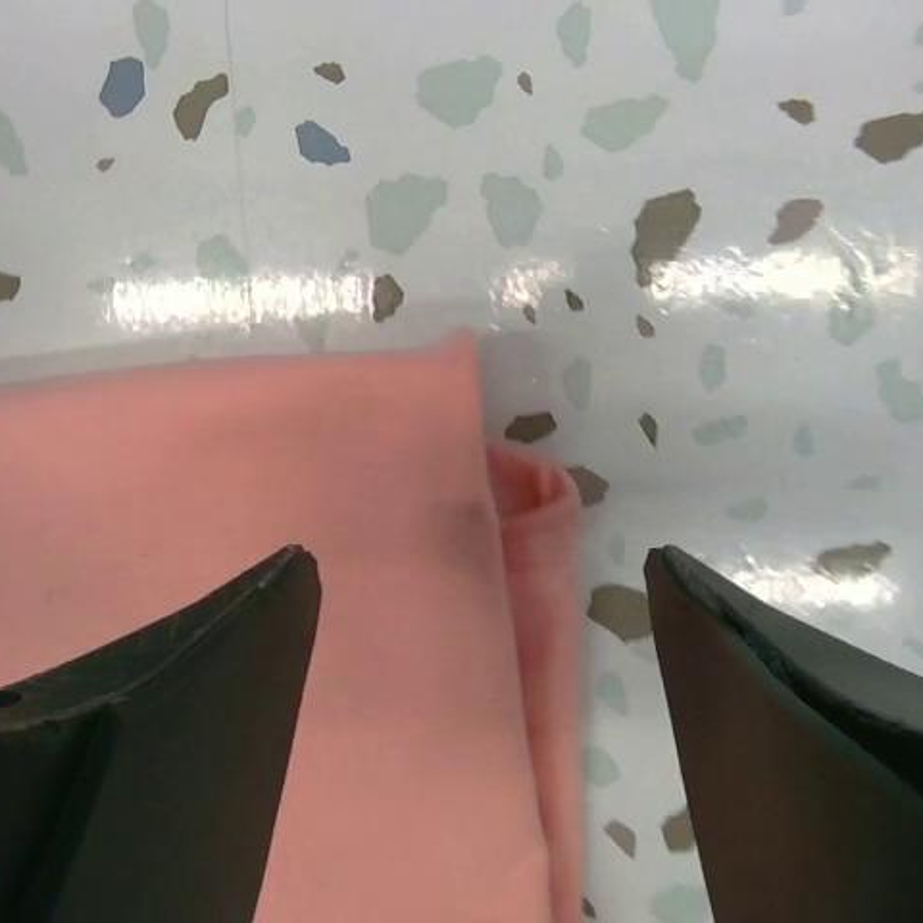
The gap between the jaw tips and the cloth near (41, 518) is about 5 in.
